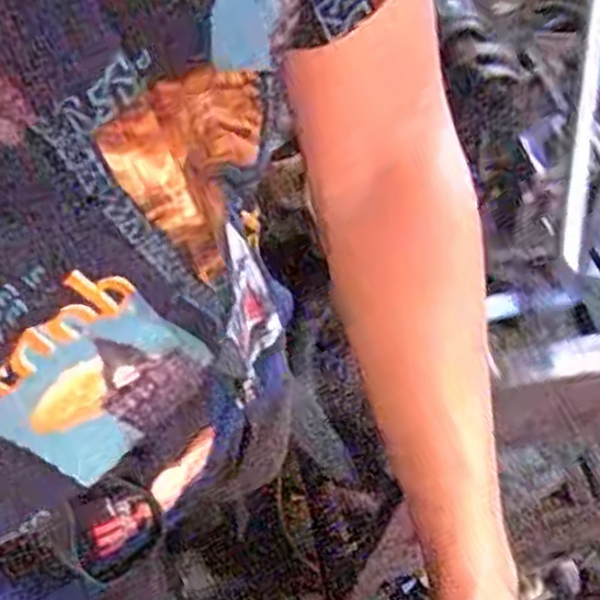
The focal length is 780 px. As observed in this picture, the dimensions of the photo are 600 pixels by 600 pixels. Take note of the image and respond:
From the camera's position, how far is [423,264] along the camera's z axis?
37.2 cm

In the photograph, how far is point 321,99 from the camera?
1.250 feet

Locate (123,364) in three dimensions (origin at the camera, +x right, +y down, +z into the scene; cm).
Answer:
(-8.4, 3.4, 38.2)

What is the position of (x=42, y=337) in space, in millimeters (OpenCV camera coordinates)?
(-104, 18, 326)

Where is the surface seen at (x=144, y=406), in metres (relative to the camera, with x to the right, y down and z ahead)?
(-0.083, 0.060, 0.422)

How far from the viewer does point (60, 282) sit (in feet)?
1.04

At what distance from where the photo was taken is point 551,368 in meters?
0.74

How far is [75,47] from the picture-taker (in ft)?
0.83

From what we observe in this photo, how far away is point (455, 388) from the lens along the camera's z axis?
1.196 feet

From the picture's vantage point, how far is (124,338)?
14.49 inches

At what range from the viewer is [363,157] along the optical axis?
0.38 meters

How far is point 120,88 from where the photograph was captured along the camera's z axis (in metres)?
0.28
